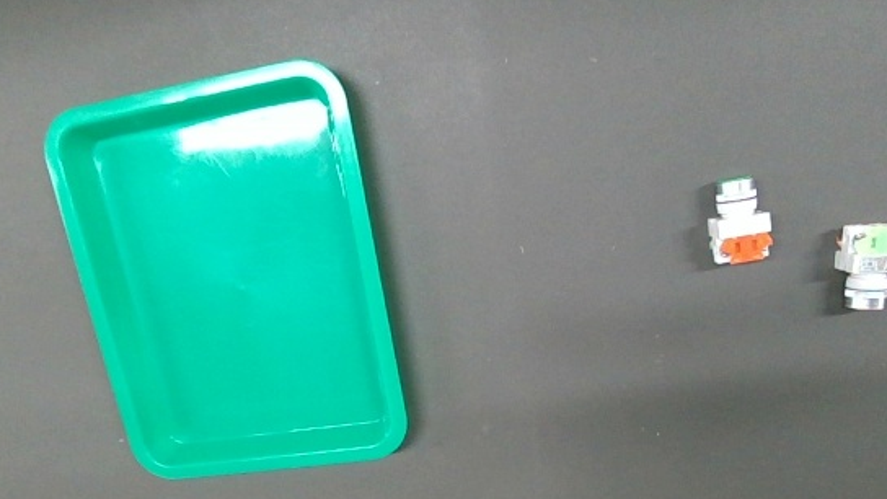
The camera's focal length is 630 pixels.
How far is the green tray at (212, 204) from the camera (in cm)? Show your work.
Physical span ≈ 33.0 cm
Edges: (187, 83), (267, 468)
Span in pixels = sqrt((267 - 187)^2 + (468 - 83)^2) = 393 px
Depth = focal length * physical span / span in pixels = 630 * 33.0 / 393 = 52.9 cm
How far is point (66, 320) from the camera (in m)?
0.591
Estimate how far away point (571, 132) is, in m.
0.489
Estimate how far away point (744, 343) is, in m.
0.511
